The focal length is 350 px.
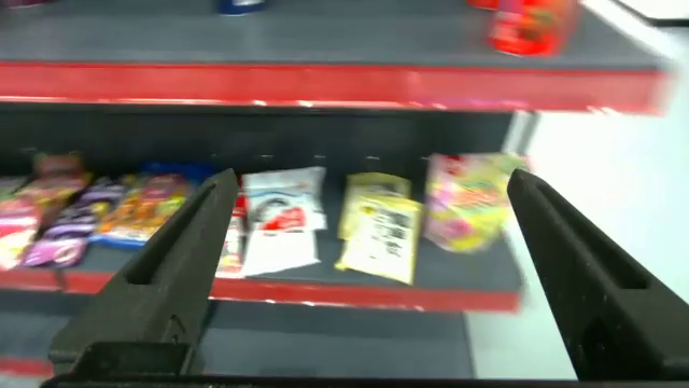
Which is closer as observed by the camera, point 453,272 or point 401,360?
point 453,272

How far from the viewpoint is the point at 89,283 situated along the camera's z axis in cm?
68.3

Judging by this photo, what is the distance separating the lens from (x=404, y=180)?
832mm

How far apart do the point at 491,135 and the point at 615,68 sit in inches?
16.80

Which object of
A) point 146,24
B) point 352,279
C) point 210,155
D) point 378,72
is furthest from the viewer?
point 210,155

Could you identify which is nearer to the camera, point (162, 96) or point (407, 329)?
point (162, 96)

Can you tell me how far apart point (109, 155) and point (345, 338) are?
0.776 m

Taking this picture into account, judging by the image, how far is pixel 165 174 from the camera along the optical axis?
822 mm

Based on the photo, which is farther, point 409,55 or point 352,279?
point 352,279

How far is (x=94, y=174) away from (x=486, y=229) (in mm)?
936

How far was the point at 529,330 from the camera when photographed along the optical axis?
41.41 inches

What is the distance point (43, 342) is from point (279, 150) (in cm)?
90.9

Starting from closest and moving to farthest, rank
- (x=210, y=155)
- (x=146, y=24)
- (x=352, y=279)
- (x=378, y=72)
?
(x=378, y=72), (x=146, y=24), (x=352, y=279), (x=210, y=155)

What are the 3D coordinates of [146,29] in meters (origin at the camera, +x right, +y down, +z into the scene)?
(-0.239, -0.201, 0.426)

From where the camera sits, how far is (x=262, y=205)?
2.342 feet

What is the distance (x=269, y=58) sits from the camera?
1.124 ft

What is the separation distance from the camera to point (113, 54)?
0.364 m

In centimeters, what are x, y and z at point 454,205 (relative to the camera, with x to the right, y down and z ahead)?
(19.7, 1.9, 62.9)

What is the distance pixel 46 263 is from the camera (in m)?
0.681

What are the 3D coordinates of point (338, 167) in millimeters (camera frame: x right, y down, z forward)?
(-12, -65, 841)

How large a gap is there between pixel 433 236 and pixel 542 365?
62.1cm

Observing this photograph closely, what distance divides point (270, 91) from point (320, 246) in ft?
1.348

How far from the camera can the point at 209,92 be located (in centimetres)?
35.3
